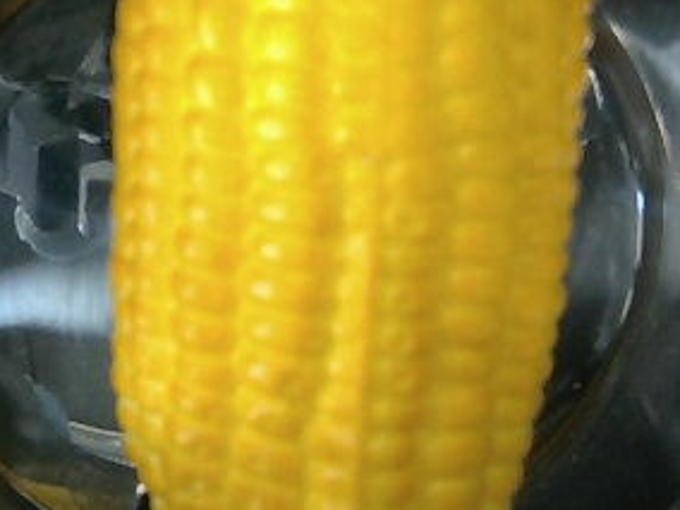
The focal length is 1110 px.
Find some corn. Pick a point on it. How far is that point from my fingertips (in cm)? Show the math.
Where the fingertips would meet: pixel (300, 495), depth ≈ 16.0 cm
Corn: pixel (348, 46), depth ≈ 10.8 cm
Ahead = object depth - fingertip depth = 10.8 - 16.0 = -5.2 cm
Right of the fingertips ≈ 0.1 cm
Down from the fingertips ≈ -6.3 cm
Distance = sqrt(ahead^2 + right^2 + down^2) = sqrt((-5.2)^2 + 0.1^2 + (-6.3)^2) = 8.2 cm
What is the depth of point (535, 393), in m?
0.124
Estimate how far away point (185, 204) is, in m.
0.111
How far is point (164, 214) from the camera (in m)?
0.113
